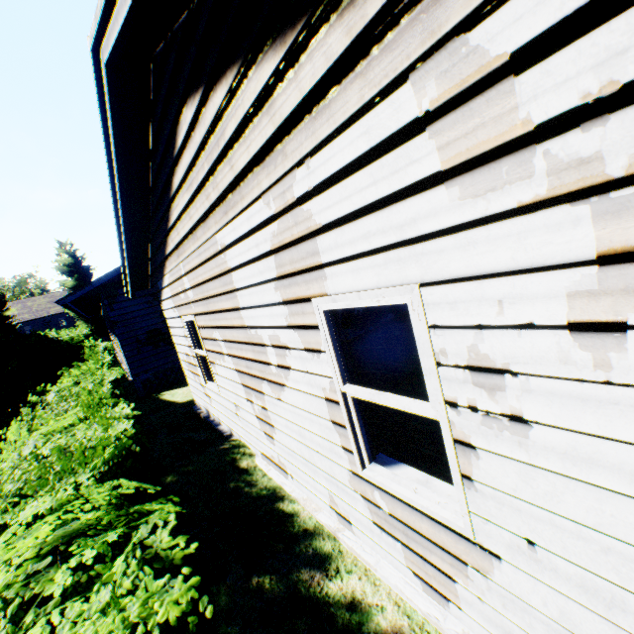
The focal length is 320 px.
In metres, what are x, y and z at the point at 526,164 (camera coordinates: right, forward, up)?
(0.77, 1.16, 0.56)

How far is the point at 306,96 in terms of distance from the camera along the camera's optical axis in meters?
1.94

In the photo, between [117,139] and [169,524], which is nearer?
[169,524]

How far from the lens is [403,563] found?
8.71ft

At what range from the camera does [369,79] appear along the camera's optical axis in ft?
5.12

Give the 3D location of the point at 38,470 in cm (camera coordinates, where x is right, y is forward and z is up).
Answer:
(-238, 270, -131)

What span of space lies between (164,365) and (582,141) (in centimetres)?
1392

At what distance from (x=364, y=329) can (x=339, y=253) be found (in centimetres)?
1011

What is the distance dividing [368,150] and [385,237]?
18.4 inches

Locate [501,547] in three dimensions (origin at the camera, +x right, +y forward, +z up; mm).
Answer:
(1038, 1781, -1294)

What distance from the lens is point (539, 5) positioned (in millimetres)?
1009

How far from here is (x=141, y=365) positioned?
12320 mm

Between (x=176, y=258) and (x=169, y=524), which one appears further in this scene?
(x=176, y=258)

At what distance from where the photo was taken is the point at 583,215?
1075 millimetres

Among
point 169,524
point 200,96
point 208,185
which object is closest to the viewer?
point 169,524

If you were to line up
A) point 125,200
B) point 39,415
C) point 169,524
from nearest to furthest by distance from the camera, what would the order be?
point 169,524
point 39,415
point 125,200

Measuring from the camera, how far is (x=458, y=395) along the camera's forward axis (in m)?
1.71

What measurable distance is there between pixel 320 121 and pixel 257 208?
3.59 feet

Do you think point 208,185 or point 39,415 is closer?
point 208,185

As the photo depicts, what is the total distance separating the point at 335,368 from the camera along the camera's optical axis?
2.58 meters

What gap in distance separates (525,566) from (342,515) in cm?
201

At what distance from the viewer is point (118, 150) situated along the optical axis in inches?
177

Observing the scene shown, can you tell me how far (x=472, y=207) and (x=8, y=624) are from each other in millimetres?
3016
